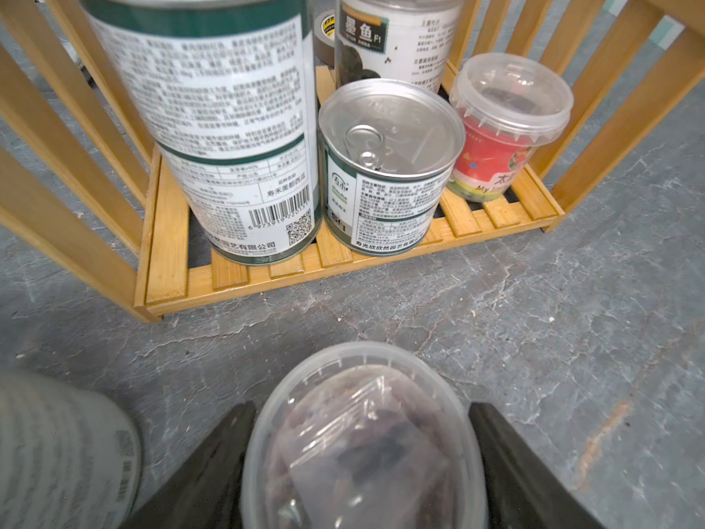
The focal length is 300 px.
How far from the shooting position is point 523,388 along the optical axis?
0.17 metres

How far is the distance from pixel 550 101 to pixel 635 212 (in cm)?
15.7

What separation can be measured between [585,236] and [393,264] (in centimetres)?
16.0

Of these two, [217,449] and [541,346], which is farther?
[541,346]

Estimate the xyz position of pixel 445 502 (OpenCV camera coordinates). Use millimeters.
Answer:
(25, 58, 79)

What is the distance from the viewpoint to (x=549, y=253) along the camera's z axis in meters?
0.22

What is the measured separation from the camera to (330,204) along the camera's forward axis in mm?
168

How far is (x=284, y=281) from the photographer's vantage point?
17.7cm

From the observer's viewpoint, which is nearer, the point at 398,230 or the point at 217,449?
the point at 217,449

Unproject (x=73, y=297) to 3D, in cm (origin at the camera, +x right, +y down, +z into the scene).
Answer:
(-16.5, 1.8, 17.9)

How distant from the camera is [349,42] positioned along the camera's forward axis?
186mm

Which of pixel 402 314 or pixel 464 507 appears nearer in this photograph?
pixel 464 507

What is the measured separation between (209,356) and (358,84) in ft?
0.53

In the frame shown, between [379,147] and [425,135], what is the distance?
0.03 metres

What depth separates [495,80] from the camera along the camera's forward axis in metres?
0.17

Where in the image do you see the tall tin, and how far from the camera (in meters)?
(224, 115), 0.096 meters

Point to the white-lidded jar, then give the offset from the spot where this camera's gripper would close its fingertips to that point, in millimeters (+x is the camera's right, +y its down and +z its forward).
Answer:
[22, 448], offset (-101, 4, -5)

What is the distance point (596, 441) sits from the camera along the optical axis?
161 mm

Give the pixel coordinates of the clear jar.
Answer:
[363,439]

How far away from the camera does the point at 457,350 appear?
17.9 cm
